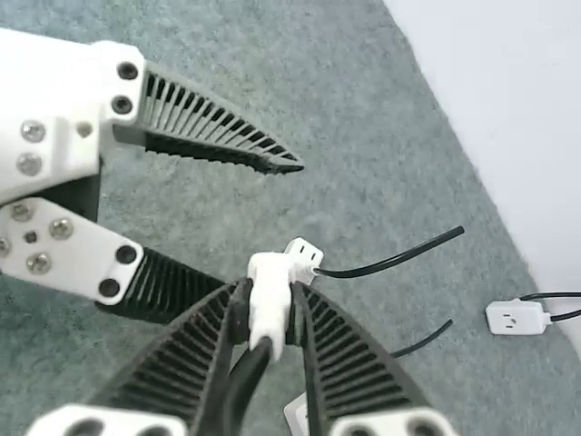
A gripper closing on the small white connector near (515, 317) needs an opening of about 3.6 cm.
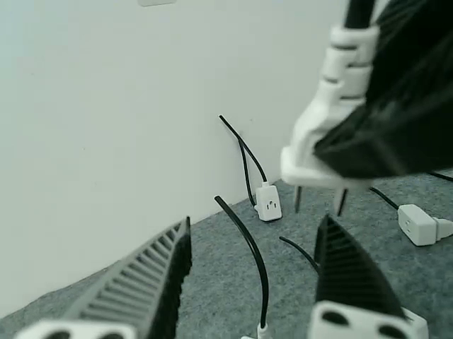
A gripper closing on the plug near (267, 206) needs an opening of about 3.5 cm.
